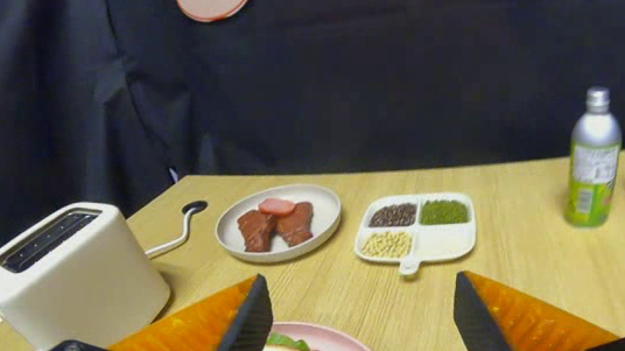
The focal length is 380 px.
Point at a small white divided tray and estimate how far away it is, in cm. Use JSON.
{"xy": [440, 240], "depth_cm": 45.7}
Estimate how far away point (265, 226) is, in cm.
53.2
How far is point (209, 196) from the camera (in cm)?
72.9
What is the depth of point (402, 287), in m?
0.399
